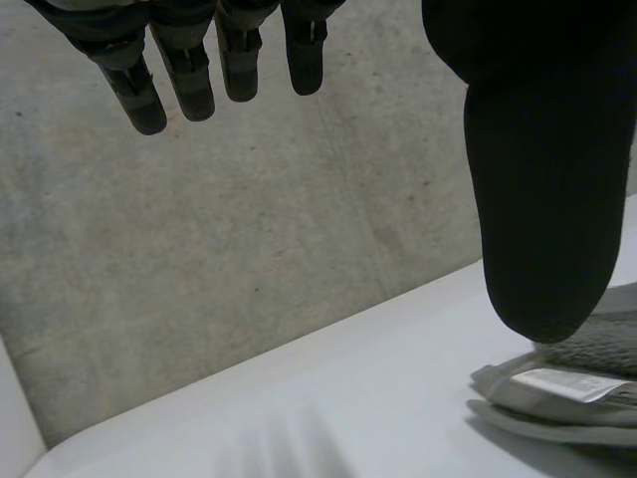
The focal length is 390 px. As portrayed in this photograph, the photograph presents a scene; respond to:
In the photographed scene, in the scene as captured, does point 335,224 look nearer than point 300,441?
No

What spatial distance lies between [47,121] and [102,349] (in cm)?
34.9

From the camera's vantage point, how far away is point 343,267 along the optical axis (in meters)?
0.665

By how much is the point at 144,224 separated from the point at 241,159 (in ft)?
0.594

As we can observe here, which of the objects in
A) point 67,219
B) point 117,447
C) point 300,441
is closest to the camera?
point 300,441

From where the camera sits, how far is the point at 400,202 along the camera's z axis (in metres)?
0.690

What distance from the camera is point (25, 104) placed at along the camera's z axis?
0.572m

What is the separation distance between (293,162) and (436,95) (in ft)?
0.976

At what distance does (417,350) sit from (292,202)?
1.011ft

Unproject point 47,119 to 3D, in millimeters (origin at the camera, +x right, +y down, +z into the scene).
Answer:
(-406, -184, 577)

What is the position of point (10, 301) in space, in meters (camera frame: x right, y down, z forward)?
(-0.447, 0.085, 0.560)

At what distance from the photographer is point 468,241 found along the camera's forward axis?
716 mm

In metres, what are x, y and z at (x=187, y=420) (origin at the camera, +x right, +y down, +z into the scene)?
(-0.165, 0.224, 0.487)

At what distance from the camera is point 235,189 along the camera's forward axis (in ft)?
2.065

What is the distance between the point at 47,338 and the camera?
56.8cm

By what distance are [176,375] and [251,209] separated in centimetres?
28.5

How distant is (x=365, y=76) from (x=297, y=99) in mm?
132

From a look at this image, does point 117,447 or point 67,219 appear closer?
point 117,447

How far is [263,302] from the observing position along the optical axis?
2.083 feet

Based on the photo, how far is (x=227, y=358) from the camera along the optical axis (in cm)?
62.0

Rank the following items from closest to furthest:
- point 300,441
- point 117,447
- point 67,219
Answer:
point 300,441 < point 117,447 < point 67,219

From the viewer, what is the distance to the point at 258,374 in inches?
21.97

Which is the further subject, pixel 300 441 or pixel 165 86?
pixel 165 86
